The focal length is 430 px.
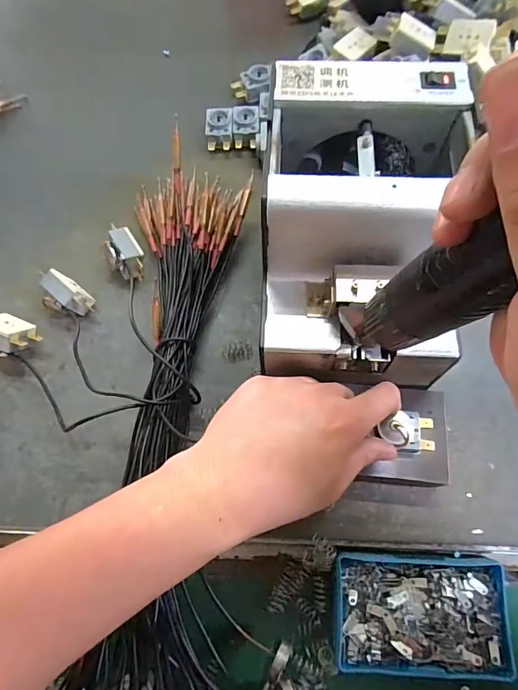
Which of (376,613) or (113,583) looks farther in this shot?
(376,613)

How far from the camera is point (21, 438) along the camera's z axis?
33.3cm

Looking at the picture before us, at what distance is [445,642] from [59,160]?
52.8 cm

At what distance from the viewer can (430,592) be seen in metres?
0.30

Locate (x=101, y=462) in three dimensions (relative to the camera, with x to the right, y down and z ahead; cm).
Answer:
(-12.0, 8.9, 32.4)

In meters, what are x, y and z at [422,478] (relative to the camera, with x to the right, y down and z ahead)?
(0.112, 0.091, 0.292)

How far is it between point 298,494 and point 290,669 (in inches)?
6.19

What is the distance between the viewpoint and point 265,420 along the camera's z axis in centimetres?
23.6

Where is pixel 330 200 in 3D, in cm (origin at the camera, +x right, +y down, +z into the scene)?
(4.0, -8.0, 23.6)

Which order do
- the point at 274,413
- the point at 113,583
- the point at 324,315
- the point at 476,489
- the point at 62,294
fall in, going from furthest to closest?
the point at 62,294 → the point at 476,489 → the point at 324,315 → the point at 274,413 → the point at 113,583

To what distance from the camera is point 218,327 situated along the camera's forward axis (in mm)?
369

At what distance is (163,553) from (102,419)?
0.526 ft

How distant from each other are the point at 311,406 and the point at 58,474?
0.21 meters

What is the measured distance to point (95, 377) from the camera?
34.5 cm

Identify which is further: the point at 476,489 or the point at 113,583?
the point at 476,489

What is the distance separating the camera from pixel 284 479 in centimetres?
22.4

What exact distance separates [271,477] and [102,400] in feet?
0.62

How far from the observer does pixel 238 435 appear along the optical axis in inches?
9.16

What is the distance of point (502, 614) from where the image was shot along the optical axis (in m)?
0.29

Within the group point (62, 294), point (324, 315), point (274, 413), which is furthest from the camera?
point (62, 294)

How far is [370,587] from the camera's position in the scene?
303mm

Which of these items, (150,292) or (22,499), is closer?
(22,499)

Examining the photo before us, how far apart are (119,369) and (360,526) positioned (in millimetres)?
224
